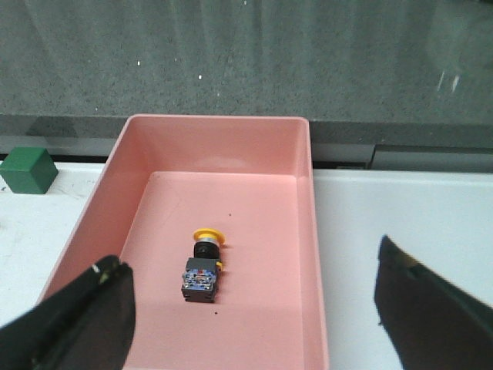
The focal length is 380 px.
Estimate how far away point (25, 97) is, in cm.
56.2
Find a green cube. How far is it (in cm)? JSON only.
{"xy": [28, 169], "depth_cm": 51.7}
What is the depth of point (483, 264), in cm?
44.7
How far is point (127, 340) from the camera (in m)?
0.115
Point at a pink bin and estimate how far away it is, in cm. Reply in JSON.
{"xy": [180, 173], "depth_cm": 56.6}
